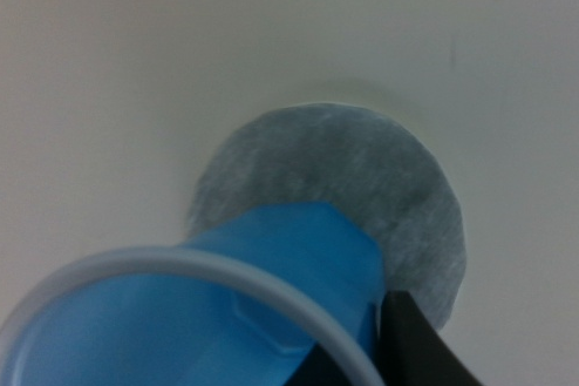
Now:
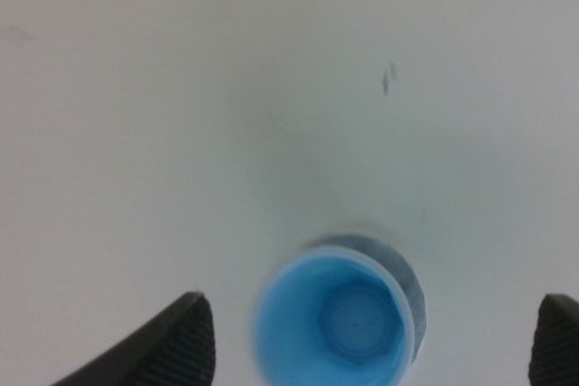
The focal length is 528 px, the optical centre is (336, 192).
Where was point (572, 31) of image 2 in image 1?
out of view
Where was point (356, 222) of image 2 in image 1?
[316, 63]
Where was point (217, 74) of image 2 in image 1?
out of view
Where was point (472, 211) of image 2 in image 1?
[544, 14]
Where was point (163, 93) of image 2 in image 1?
out of view
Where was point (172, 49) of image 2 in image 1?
out of view
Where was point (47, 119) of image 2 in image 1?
out of view
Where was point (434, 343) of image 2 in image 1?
[476, 272]
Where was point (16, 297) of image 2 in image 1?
out of view
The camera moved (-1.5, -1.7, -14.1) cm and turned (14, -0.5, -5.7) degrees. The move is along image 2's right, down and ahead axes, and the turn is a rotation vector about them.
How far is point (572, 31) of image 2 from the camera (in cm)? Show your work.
In image 1: out of view, so can't triangulate
Depth by eye: about 29.6 cm
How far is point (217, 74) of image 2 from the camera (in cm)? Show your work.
In image 1: out of view, so can't triangulate
Depth by eye: about 33.8 cm
